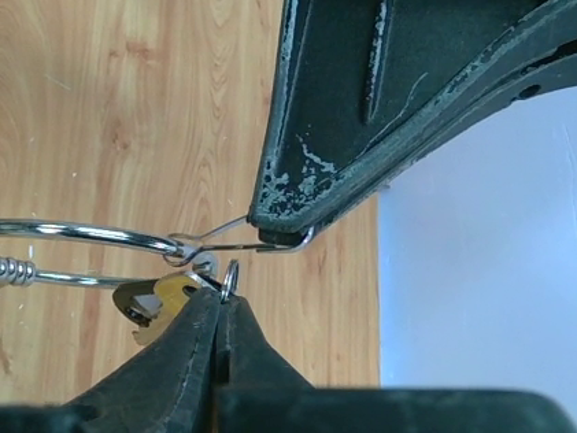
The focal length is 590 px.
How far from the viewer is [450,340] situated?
73.4cm

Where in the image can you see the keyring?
[52, 233]

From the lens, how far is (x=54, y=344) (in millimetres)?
393

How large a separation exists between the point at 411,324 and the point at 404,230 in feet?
0.41

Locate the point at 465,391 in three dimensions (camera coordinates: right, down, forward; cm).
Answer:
(1.0, 1.0, 3.5)

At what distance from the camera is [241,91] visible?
2.031ft

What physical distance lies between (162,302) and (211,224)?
39.2cm

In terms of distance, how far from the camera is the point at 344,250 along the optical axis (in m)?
0.73

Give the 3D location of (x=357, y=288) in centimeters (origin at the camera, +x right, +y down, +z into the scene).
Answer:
(8.4, 9.0, 73.9)

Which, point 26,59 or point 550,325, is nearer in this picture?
point 26,59

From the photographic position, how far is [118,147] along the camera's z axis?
1.540 feet

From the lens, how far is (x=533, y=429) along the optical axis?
0.03 metres

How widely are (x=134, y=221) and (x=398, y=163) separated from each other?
35.5 cm

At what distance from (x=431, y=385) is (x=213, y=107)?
43.1cm

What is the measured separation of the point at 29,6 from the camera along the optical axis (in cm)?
42.5

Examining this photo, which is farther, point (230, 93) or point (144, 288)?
point (230, 93)

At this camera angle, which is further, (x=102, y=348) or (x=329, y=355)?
(x=329, y=355)

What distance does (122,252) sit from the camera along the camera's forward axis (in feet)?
1.49
